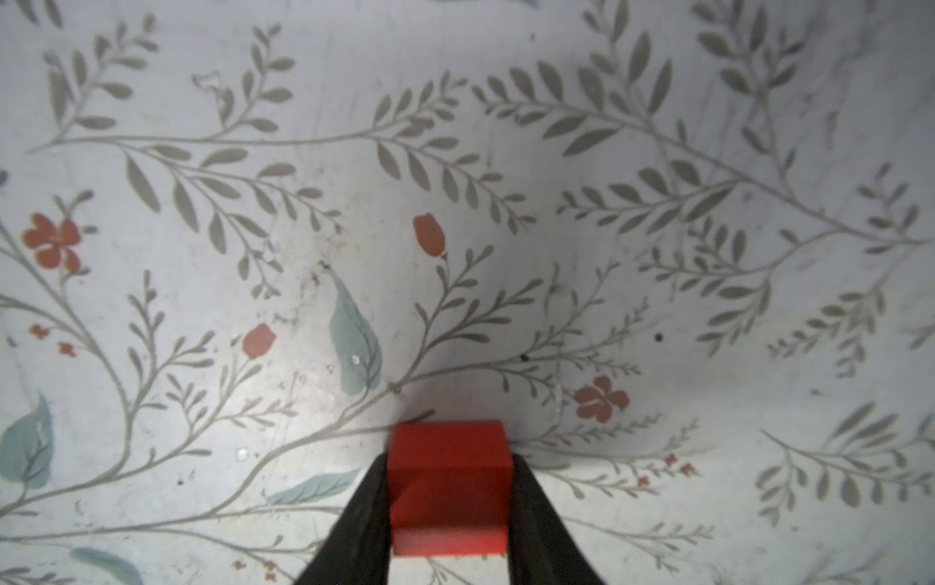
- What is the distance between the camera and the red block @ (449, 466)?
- The camera is 8.1 cm from the red block @ (449, 466).
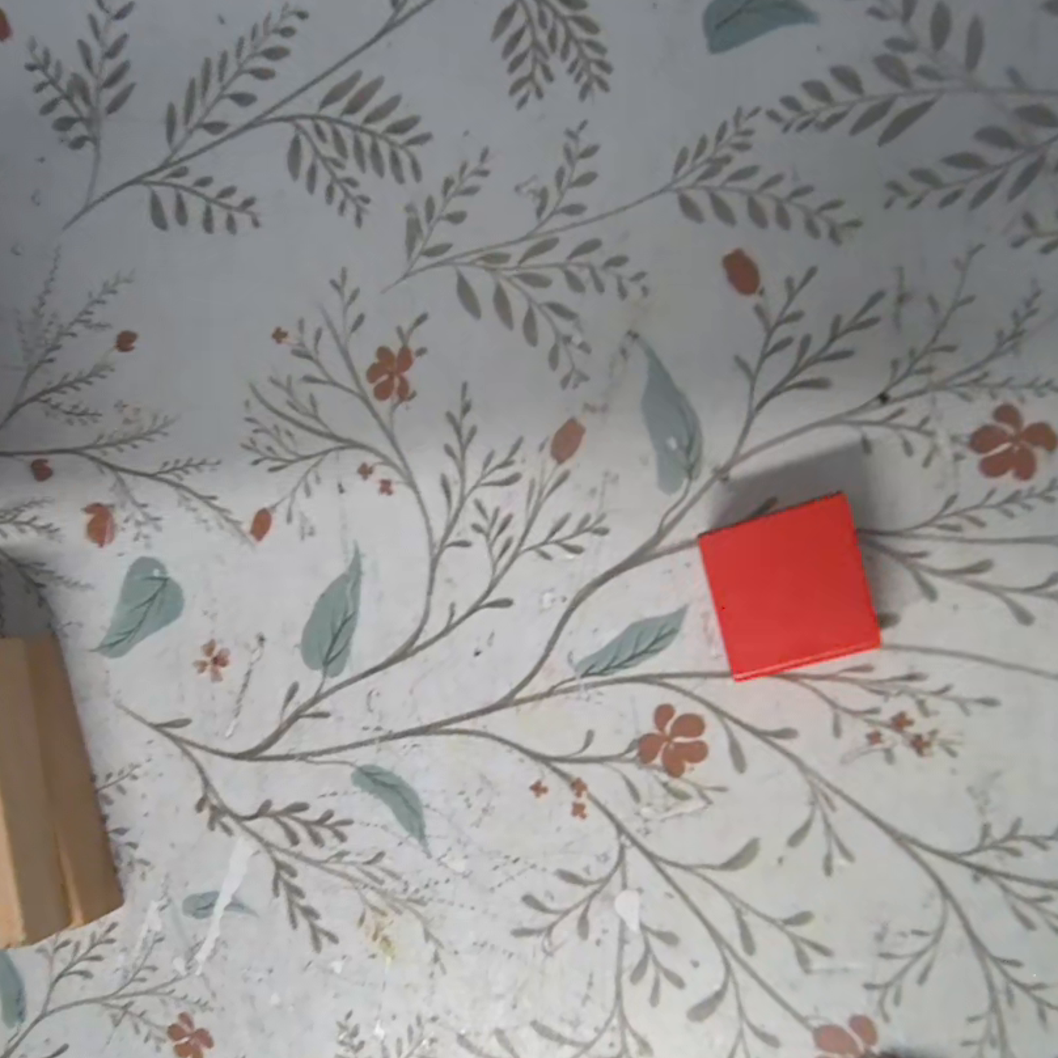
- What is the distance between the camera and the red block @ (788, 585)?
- The camera is 17.6 cm from the red block @ (788, 585).
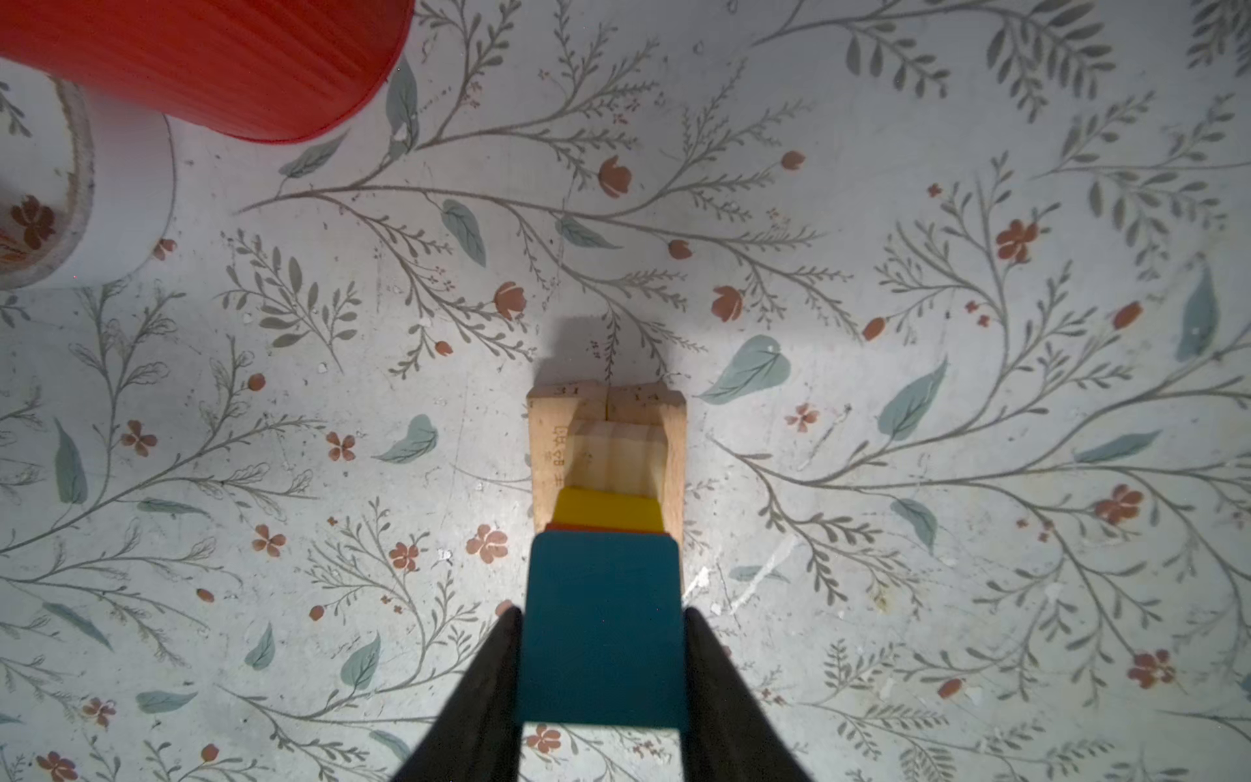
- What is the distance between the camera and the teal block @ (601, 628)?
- The camera is 8.2 cm from the teal block @ (601, 628).
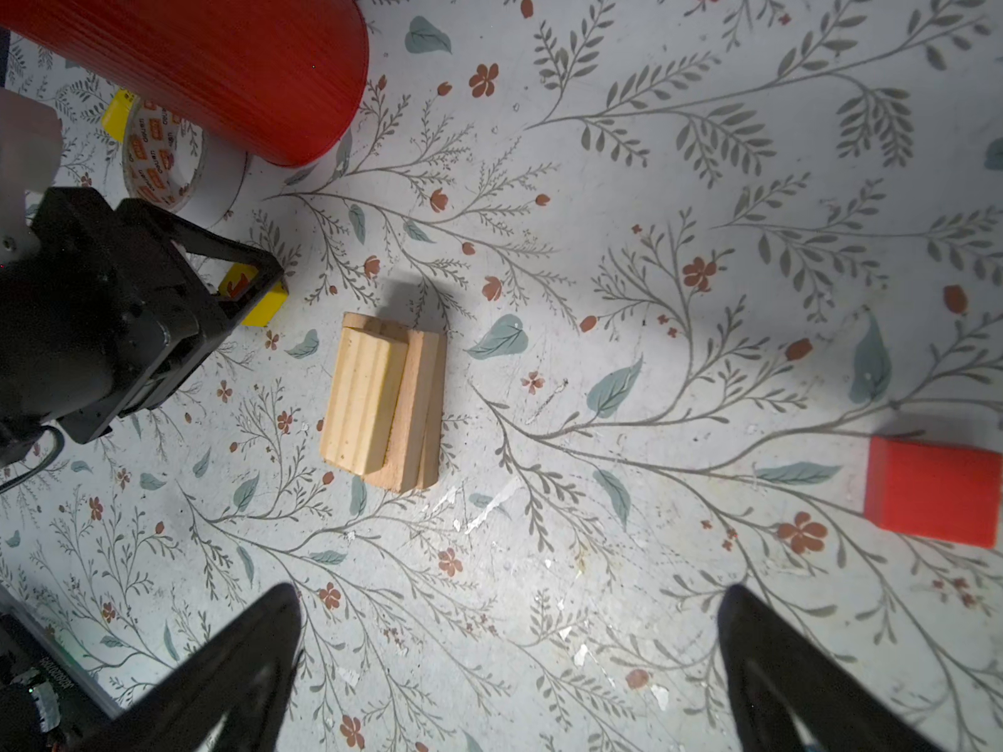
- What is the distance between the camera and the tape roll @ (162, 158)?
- The camera is 30.7 cm from the tape roll @ (162, 158).
